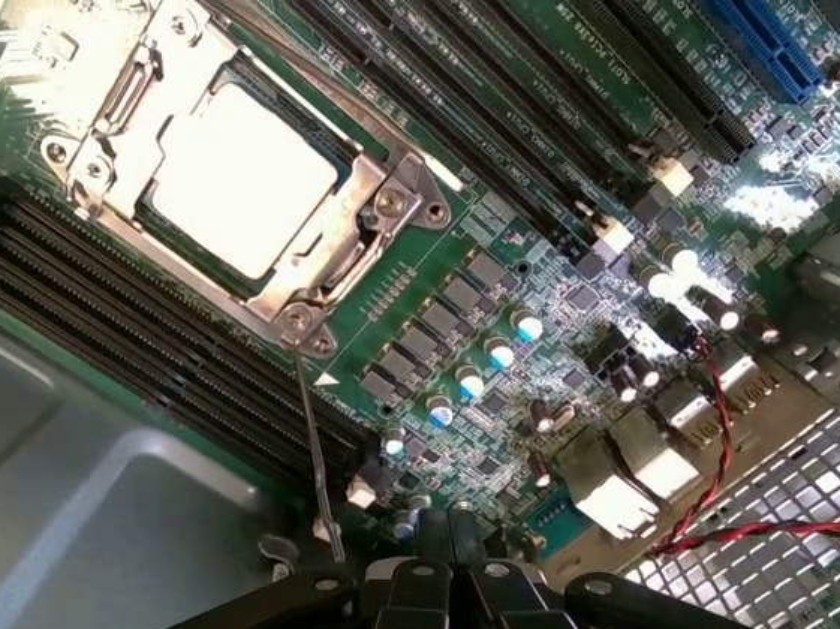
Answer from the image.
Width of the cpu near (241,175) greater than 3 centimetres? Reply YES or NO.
YES

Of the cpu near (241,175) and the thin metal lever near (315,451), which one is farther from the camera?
the thin metal lever

